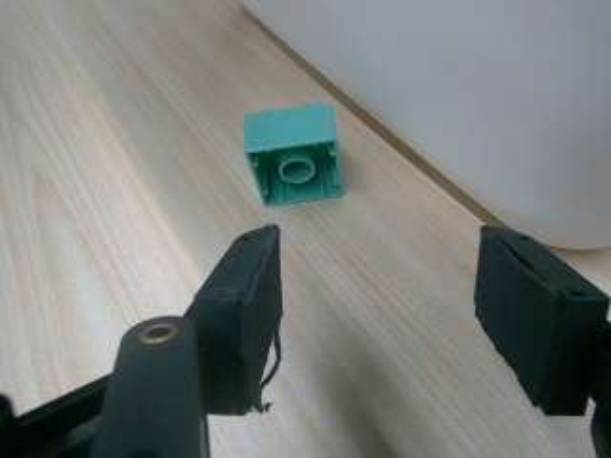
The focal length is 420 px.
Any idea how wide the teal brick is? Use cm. Approx. 3.1 centimeters.
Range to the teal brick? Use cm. Approx. 14.8 centimeters.
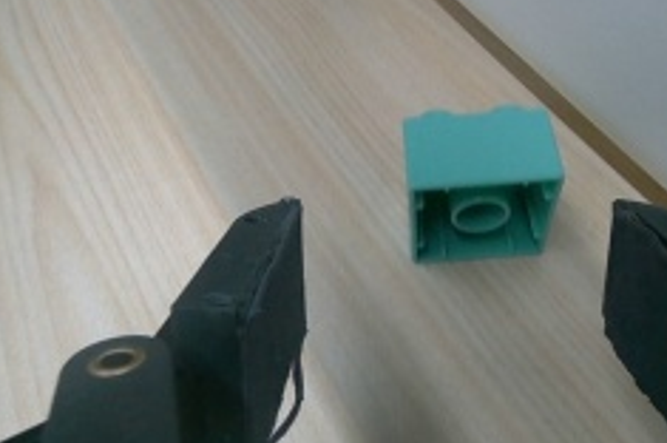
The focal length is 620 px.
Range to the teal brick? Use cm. Approx. 12.4 centimeters.
